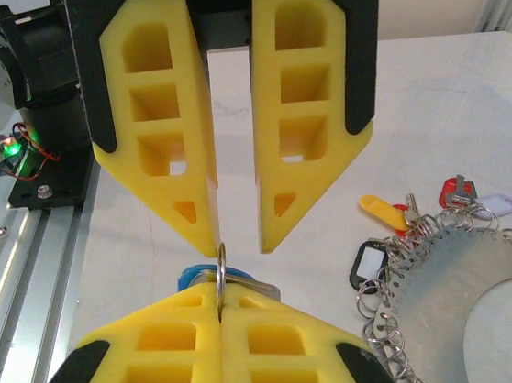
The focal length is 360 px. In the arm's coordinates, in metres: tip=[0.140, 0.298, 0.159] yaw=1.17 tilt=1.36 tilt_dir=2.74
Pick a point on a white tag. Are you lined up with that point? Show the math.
White tag: at (495, 202)
Going straight down, the gripper lands at: (221, 301)
Offset right in the picture ≈ 0.246 m
Offset up in the picture ≈ 0.183 m
Picture right, in the arm's axes = (cos(yaw), sin(yaw)) = (cos(1.17), sin(1.17)) = (0.390, 0.921)
Picture up, in the arm's axes = (-sin(yaw), cos(yaw)) = (-0.921, 0.390)
Move = offset right × picture right + offset up × picture up = 0.246 × (0.390, 0.921) + 0.183 × (-0.921, 0.390) = (-0.073, 0.298) m
New position = tip + move = (0.140, 0.298) + (-0.073, 0.298) = (0.067, 0.596) m
Length of the move = √((-0.073)² + 0.298²) = 0.307 m
Lined up (within 0.02 m)? 0.307 ≥ 0.02, so no
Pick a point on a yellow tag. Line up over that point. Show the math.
Yellow tag: at (381, 210)
Going straight down, the gripper lands at: (221, 301)
Offset right in the picture ≈ 0.138 m
Offset up in the picture ≈ 0.170 m
Picture right, in the arm's axes = (cos(yaw), sin(yaw)) = (cos(1.17), sin(1.17)) = (0.390, 0.921)
Picture up, in the arm's axes = (-sin(yaw), cos(yaw)) = (-0.921, 0.390)
Move = offset right × picture right + offset up × picture up = 0.138 × (0.390, 0.921) + 0.170 × (-0.921, 0.390) = (-0.103, 0.193) m
New position = tip + move = (0.140, 0.298) + (-0.103, 0.193) = (0.037, 0.491) m
Length of the move = √((-0.103)² + 0.193²) = 0.219 m
Lined up already (within 0.02 m)? 0.219 ≥ 0.02, so no
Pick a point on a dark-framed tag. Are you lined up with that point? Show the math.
Dark-framed tag: at (366, 261)
Going straight down, the gripper lands at: (221, 301)
Offset right in the picture ≈ 0.110 m
Offset up in the picture ≈ 0.120 m
Picture right, in the arm's axes = (cos(yaw), sin(yaw)) = (cos(1.17), sin(1.17)) = (0.390, 0.921)
Picture up, in the arm's axes = (-sin(yaw), cos(yaw)) = (-0.921, 0.390)
Move = offset right × picture right + offset up × picture up = 0.110 × (0.390, 0.921) + 0.120 × (-0.921, 0.390) = (-0.068, 0.148) m
New position = tip + move = (0.140, 0.298) + (-0.068, 0.148) = (0.072, 0.446) m
Length of the move = √((-0.068)² + 0.148²) = 0.163 m
Lined up (within 0.02 m)? 0.163 ≥ 0.02, so no
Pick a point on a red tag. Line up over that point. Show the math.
Red tag: at (450, 188)
Going straight down, the gripper lands at: (221, 301)
Offset right in the picture ≈ 0.214 m
Offset up in the picture ≈ 0.200 m
Picture right, in the arm's axes = (cos(yaw), sin(yaw)) = (cos(1.17), sin(1.17)) = (0.390, 0.921)
Picture up, in the arm's axes = (-sin(yaw), cos(yaw)) = (-0.921, 0.390)
Move = offset right × picture right + offset up × picture up = 0.214 × (0.390, 0.921) + 0.200 × (-0.921, 0.390) = (-0.101, 0.275) m
New position = tip + move = (0.140, 0.298) + (-0.101, 0.275) = (0.039, 0.573) m
Length of the move = √((-0.101)² + 0.275²) = 0.293 m
Lined up already (within 0.02 m)? 0.293 ≥ 0.02, so no
